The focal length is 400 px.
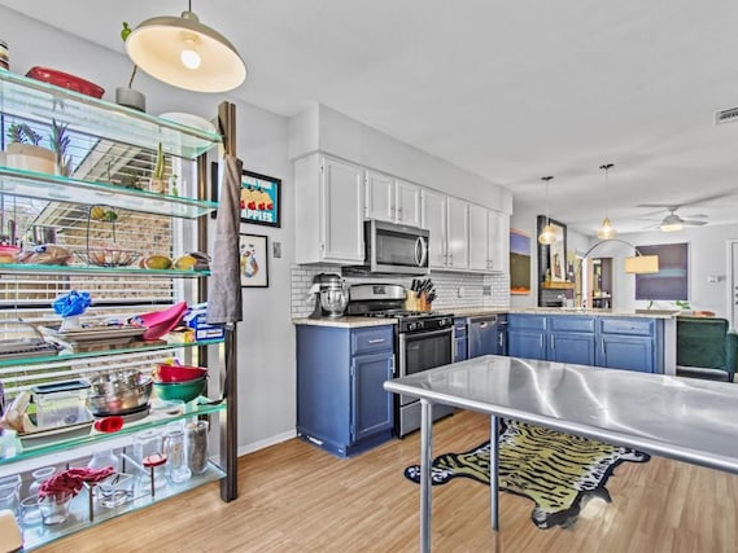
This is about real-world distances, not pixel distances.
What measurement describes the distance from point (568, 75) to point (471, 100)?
2.14ft

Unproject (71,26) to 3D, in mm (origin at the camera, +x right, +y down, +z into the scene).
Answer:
(-1567, -1320, 2114)

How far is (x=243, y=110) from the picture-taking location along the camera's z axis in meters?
2.93

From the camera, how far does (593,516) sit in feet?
6.64

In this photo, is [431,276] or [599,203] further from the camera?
[599,203]

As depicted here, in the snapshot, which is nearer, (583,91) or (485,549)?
(485,549)

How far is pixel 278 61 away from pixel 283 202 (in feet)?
3.39

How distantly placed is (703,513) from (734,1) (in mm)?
2552

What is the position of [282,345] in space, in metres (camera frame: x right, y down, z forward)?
(-0.67, 0.53, 3.11)

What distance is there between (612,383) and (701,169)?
4514 mm

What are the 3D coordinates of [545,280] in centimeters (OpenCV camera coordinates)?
(302, 7, 684)

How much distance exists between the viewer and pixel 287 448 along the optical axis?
294 cm

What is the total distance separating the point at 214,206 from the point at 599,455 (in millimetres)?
3001

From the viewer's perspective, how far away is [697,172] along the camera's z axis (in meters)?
4.70

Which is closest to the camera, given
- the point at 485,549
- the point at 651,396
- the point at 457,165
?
the point at 651,396

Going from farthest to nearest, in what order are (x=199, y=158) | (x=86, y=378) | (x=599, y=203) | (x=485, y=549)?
(x=599, y=203)
(x=199, y=158)
(x=86, y=378)
(x=485, y=549)

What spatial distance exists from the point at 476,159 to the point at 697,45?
2.14 m

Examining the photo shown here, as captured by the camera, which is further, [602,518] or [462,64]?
[462,64]

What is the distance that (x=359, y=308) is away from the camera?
11.6ft

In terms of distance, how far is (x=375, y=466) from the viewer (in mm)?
2613

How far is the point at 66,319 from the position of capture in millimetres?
1841

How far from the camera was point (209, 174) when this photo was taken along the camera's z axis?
2635 millimetres

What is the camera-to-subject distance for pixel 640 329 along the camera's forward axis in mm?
3839
